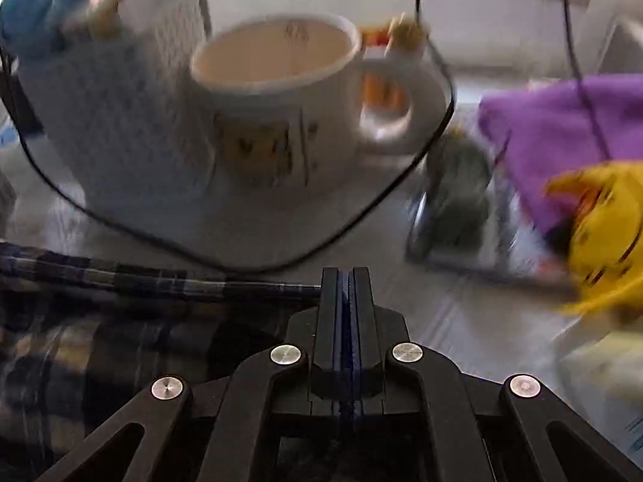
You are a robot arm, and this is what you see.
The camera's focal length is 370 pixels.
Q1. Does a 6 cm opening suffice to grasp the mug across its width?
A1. No

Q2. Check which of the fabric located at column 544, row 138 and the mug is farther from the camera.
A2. In terms of distance to the camera, between the fabric located at column 544, row 138 and the mug the larger belongs to the fabric.

